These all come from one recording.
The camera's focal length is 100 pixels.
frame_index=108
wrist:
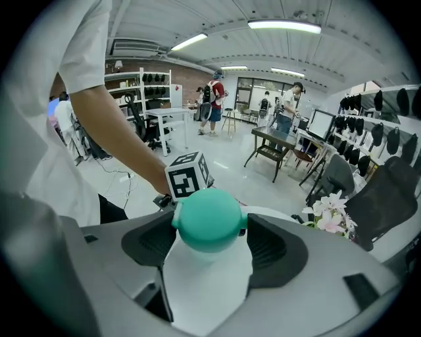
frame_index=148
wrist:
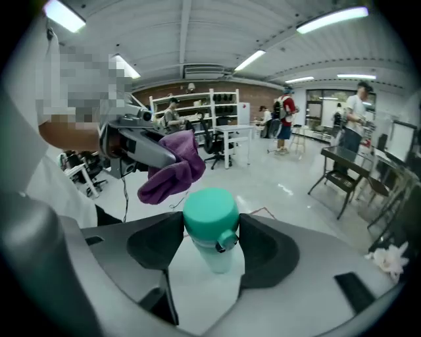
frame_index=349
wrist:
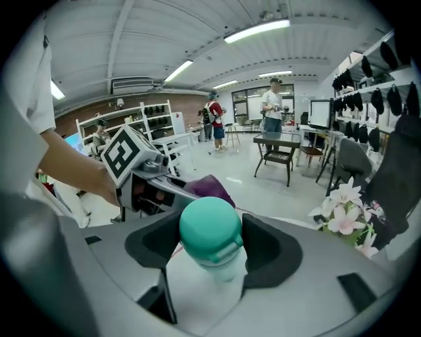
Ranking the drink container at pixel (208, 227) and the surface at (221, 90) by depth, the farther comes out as the surface at (221, 90).
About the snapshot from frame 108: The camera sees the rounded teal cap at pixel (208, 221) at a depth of 0.2 feet.
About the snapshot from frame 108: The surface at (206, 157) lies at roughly 6.2 feet from the camera.
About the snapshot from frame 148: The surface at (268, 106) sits 14.2 feet from the camera.
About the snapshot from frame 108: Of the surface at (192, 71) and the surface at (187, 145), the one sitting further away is the surface at (192, 71).
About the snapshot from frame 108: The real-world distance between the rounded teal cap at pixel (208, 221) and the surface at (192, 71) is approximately 18.8 feet.
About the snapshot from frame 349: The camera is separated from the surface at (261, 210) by 3.3 feet.
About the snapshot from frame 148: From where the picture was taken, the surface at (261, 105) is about 13.9 feet away.
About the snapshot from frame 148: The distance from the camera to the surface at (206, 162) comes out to 7.9 feet.
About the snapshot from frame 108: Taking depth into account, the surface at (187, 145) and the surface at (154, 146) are 2.3 feet apart.
